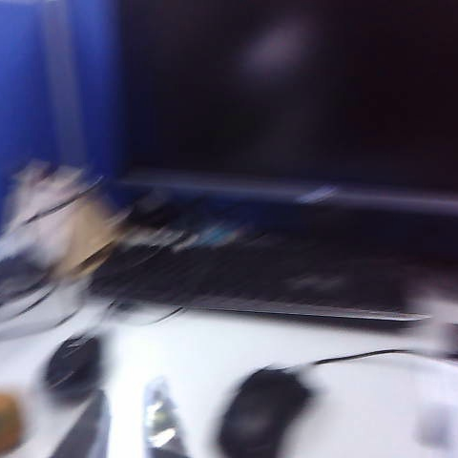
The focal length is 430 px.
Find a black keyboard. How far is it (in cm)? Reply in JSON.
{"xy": [291, 277], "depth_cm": 55.8}
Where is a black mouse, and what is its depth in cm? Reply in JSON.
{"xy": [272, 395], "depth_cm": 38.4}
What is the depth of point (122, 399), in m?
0.442
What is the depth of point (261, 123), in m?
0.550
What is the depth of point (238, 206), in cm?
73.6
